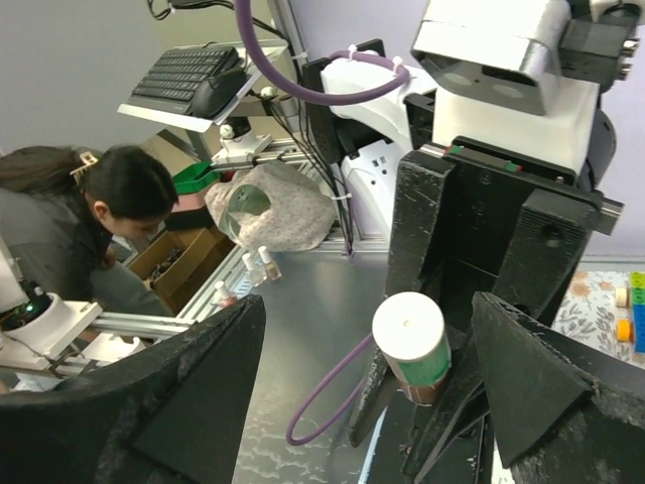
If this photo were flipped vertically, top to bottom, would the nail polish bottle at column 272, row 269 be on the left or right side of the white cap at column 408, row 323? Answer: Left
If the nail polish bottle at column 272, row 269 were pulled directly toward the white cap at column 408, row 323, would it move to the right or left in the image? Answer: Right
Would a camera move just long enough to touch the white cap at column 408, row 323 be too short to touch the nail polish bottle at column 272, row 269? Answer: Yes
